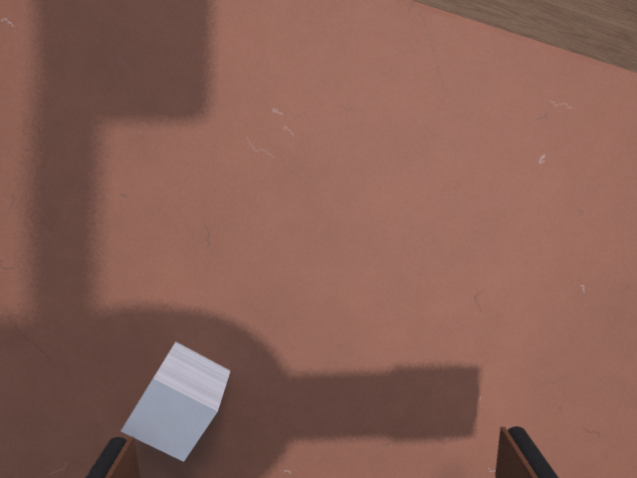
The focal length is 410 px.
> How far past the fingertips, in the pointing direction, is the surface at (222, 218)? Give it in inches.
The surface at (222, 218) is 0.8 inches ahead.
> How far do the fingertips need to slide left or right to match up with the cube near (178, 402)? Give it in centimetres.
Probably 4.0 centimetres to the left.
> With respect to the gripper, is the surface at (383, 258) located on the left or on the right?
Going by the photo, right.
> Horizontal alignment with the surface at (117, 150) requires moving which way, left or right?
Easy: left.
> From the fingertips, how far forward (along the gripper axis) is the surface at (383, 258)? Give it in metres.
Roughly 0.022 metres.
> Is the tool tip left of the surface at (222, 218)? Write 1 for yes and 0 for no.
0
